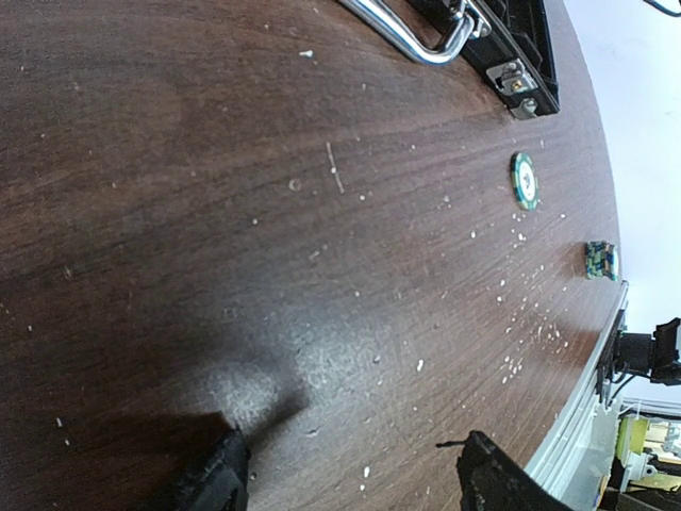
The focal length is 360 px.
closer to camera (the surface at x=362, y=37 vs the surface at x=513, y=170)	the surface at x=362, y=37
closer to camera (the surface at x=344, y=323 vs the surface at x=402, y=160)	the surface at x=344, y=323
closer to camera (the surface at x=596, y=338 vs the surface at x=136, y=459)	the surface at x=136, y=459
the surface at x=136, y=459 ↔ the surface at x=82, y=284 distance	49 mm
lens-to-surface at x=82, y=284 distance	71 mm
